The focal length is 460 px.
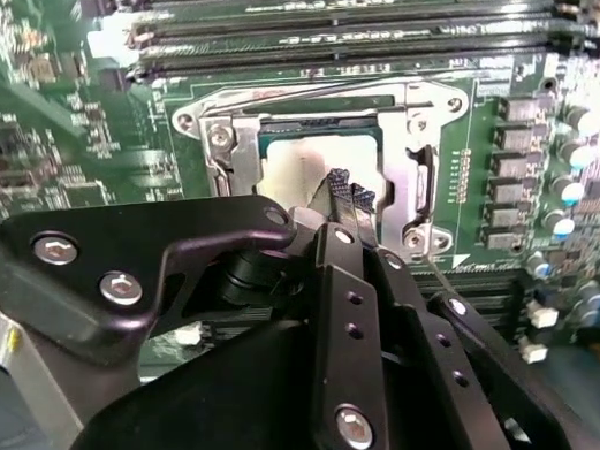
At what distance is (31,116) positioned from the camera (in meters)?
0.163

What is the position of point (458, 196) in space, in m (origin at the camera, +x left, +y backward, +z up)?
(-0.061, -0.175, 0.011)

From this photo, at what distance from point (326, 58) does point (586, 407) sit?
0.174m

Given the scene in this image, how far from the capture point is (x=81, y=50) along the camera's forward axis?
0.152m

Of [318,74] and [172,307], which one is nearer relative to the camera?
[172,307]

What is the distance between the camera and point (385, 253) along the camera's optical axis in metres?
0.127

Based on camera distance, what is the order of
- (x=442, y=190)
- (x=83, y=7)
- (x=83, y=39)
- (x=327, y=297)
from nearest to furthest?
1. (x=327, y=297)
2. (x=83, y=7)
3. (x=83, y=39)
4. (x=442, y=190)

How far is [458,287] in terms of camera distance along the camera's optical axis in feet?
0.636

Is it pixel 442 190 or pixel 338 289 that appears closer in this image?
pixel 338 289

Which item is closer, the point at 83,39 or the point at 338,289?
the point at 338,289

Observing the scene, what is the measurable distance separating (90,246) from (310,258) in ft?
0.183

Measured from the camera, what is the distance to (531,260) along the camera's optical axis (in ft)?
0.612

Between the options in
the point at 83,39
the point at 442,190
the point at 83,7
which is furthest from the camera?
the point at 442,190

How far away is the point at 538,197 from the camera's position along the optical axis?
17.5cm

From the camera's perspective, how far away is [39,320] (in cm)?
6.8

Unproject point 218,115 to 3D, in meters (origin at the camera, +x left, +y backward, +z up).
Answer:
(0.028, -0.158, 0.038)

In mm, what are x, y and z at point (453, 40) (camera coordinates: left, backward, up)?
(-49, -147, 59)

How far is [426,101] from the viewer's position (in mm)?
156

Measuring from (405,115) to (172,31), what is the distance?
0.079m

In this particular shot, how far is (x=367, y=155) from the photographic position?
159 millimetres

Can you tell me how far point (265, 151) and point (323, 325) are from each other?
94 mm

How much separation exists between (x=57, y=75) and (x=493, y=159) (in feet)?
0.512

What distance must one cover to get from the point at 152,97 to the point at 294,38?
0.173 ft
